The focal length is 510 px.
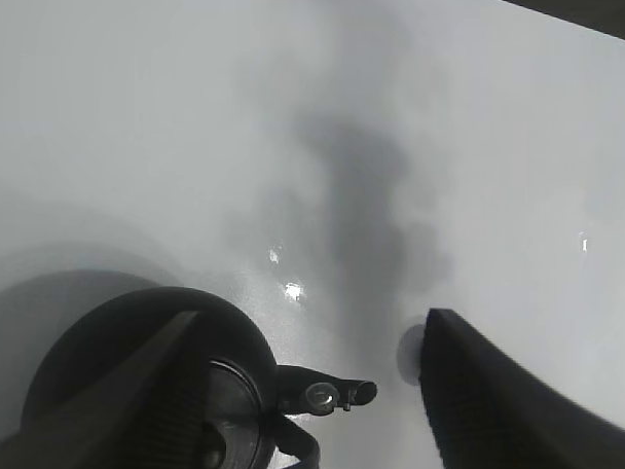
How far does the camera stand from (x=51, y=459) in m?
0.06

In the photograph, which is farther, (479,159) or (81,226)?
(479,159)

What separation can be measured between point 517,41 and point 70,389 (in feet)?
1.72

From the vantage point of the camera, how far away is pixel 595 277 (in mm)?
593

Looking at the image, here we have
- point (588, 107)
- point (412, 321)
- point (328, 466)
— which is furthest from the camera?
point (588, 107)

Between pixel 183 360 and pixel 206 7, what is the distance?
319mm

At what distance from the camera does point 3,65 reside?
286 millimetres

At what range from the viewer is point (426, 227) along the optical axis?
0.46m

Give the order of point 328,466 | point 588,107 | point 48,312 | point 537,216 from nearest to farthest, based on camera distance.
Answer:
point 48,312 < point 328,466 < point 537,216 < point 588,107

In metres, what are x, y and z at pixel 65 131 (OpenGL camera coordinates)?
(-0.147, 0.062, -0.303)

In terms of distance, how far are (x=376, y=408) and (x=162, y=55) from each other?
1.024ft

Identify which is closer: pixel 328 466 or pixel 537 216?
pixel 328 466

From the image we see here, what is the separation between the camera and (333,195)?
15.97 inches

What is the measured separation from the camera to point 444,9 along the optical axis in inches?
18.91

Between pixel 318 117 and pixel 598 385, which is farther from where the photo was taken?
pixel 598 385

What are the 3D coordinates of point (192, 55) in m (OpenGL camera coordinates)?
(-0.082, 0.123, -0.345)

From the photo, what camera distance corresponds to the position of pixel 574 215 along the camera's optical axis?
0.58m

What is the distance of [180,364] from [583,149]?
62.1 centimetres

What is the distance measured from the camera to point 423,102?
46.2cm

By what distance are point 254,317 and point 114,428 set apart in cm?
29.5

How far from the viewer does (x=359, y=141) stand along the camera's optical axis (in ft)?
1.38

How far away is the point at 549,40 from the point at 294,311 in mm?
437

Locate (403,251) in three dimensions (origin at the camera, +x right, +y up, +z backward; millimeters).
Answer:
(79, -15, -443)
